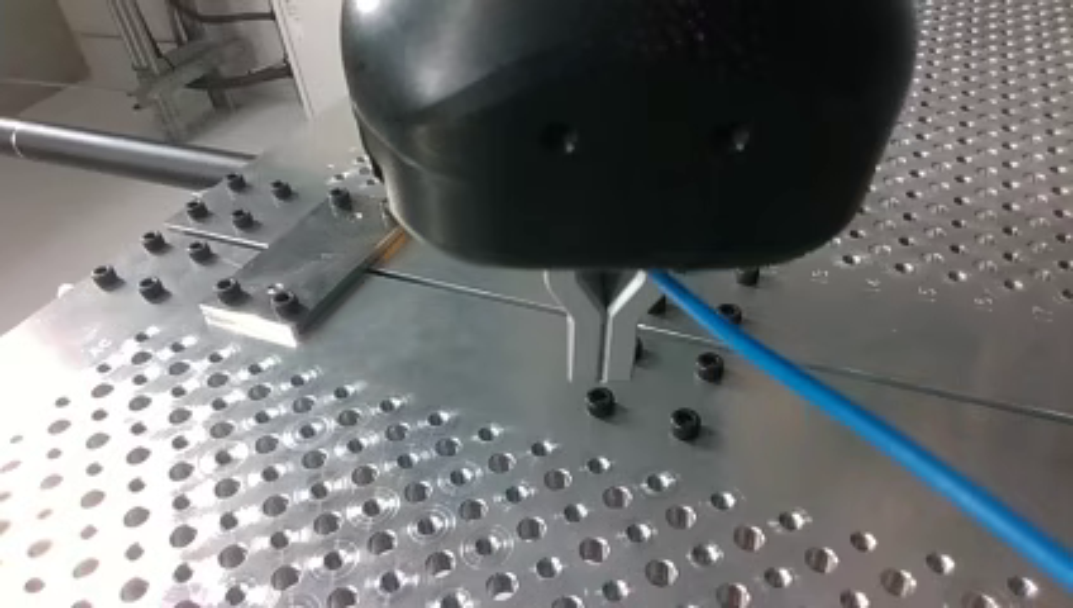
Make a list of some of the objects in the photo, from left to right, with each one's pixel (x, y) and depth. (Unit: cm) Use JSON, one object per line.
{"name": "black bolt", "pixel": [105, 277], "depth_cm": 34.7}
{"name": "black bolt", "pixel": [150, 287], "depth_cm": 33.5}
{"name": "dark metal tube", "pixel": [188, 168], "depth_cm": 50.9}
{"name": "black bolt", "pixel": [196, 209], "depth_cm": 38.7}
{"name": "black bolt", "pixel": [198, 249], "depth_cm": 35.6}
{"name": "black bolt", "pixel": [229, 290], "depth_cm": 32.0}
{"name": "black bolt", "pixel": [284, 302], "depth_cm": 31.8}
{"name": "rectangular metal plate", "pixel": [327, 252], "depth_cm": 34.9}
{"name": "black bolt", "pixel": [601, 404], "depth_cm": 26.1}
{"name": "black bolt", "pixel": [684, 424], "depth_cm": 25.5}
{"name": "black bolt", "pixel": [709, 366], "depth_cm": 27.1}
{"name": "black bolt", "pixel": [747, 277], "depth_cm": 31.1}

